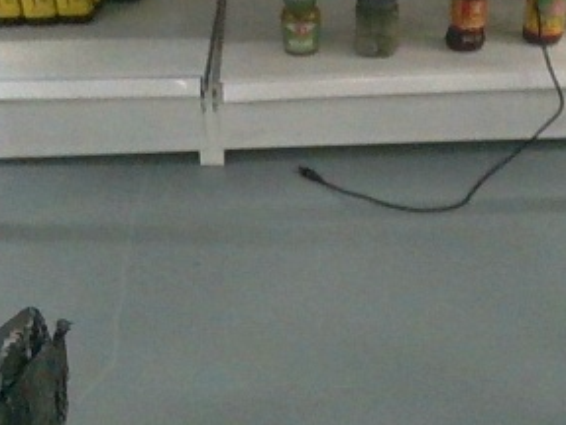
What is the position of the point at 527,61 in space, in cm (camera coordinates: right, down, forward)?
(41.4, -25.7, 132.2)

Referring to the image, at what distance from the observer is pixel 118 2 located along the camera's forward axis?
5.130 ft

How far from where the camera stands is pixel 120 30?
4.744ft

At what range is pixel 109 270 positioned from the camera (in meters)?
1.165

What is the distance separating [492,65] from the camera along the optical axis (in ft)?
4.298

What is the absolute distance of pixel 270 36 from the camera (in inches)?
56.46

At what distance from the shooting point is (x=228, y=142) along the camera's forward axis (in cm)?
136.1

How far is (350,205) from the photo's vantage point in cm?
128.6

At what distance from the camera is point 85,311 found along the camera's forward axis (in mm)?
1095

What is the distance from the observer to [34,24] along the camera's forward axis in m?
1.464

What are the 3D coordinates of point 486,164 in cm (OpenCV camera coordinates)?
(35.5, -8.6, 138.3)
